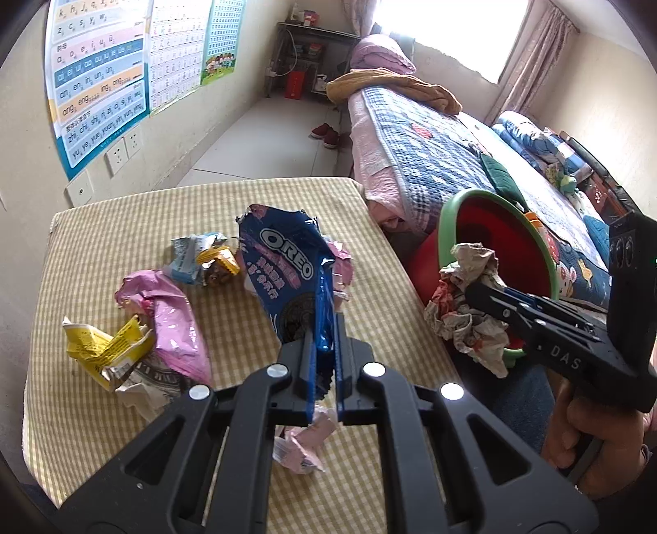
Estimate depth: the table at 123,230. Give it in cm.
About 27.1 cm from the camera.

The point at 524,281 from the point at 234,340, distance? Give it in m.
It comes to 0.456 m.

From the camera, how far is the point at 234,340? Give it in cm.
Its depth is about 23.6 cm.

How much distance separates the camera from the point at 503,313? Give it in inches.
It's about 5.4 in away.

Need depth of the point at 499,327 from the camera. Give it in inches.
The point at 499,327 sits about 5.5 in away.

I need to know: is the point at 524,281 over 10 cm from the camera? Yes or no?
Yes

